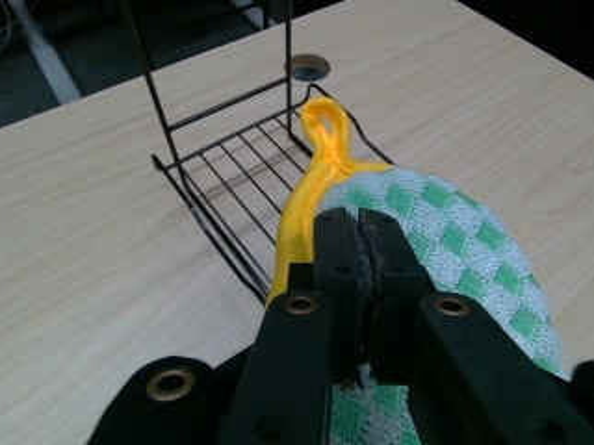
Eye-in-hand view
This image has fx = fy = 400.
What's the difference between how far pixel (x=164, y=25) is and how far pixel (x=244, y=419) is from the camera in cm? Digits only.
152.7
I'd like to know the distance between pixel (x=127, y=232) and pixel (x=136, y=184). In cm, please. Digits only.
4.8
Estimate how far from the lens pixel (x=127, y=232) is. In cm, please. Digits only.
31.5
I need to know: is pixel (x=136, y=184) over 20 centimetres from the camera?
yes
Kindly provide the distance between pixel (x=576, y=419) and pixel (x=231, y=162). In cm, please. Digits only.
33.1
